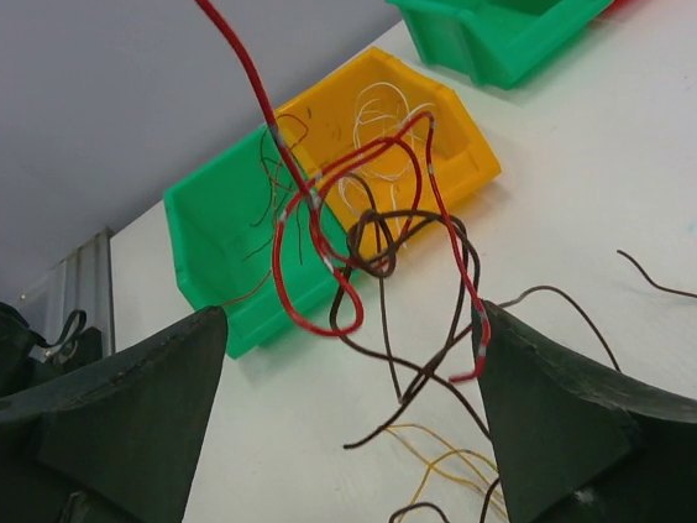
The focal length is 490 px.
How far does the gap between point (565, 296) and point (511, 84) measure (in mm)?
221

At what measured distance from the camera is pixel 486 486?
24.9 centimetres

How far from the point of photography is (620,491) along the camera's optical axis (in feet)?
0.201

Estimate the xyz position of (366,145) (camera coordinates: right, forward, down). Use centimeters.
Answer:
(1.7, 46.8, -11.2)

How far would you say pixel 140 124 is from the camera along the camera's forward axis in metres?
0.605

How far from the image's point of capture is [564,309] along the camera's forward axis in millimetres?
286

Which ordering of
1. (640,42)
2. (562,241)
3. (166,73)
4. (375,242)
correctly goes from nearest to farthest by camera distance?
(562,241), (375,242), (640,42), (166,73)

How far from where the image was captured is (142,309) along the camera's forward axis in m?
0.503

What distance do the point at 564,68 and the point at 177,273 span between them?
36.7cm

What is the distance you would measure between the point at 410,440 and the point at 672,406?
0.756ft

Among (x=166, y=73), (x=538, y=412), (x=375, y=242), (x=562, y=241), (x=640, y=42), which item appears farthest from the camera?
(x=166, y=73)

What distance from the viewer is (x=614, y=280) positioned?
11.10 inches

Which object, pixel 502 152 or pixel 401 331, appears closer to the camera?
pixel 401 331

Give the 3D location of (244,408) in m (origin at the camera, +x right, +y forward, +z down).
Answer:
(-0.076, 0.359, 0.107)

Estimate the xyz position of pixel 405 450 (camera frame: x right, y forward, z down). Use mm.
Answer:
(33, 281, 109)

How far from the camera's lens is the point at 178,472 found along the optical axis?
11.1 cm

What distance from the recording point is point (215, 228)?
47.4cm

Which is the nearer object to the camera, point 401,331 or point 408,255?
point 401,331

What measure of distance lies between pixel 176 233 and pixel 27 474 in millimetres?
350

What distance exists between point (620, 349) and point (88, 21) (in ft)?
1.942

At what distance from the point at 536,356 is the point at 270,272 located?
35.3 centimetres

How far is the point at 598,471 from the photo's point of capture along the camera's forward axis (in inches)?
2.63

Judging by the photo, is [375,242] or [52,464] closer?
[52,464]
